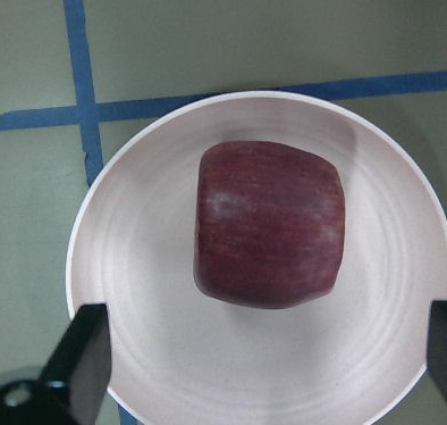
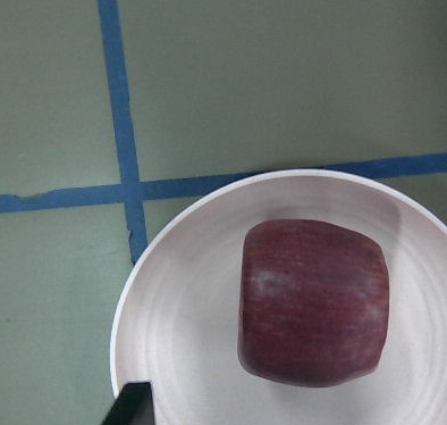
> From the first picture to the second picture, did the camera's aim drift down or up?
up
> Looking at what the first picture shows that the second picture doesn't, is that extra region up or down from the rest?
down
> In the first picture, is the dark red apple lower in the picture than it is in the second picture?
no
